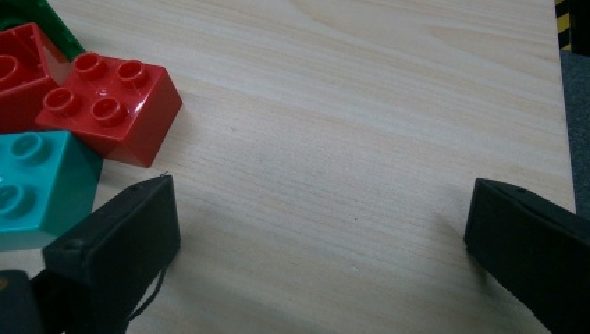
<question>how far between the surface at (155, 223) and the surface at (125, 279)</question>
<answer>roughly 0.6 inches</answer>
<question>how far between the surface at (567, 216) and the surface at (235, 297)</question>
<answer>roughly 3.3 inches</answer>
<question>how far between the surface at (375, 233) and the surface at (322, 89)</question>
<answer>roughly 2.5 inches</answer>
